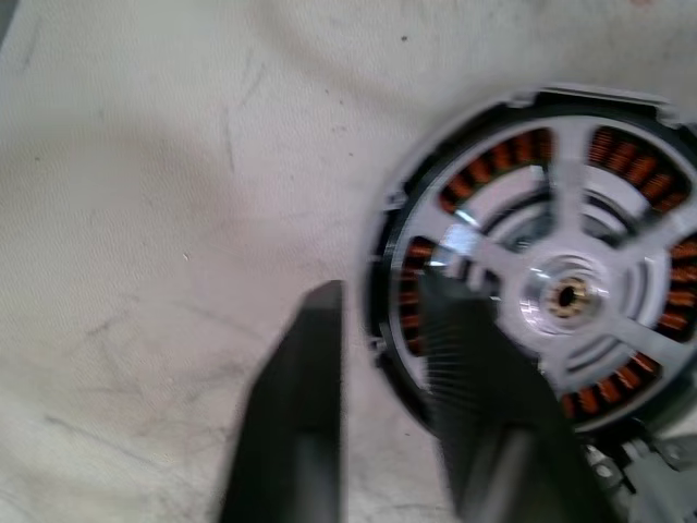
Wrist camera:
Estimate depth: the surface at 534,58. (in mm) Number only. 129
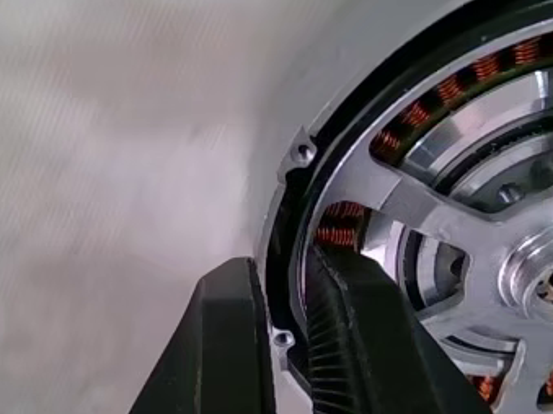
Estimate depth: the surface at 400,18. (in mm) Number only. 105
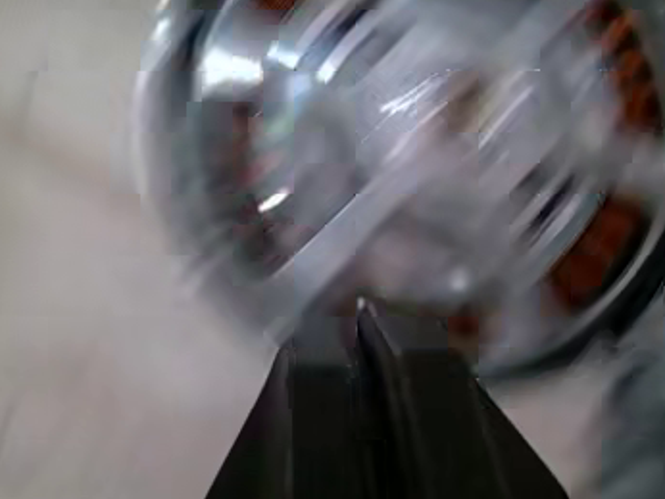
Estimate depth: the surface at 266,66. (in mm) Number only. 131
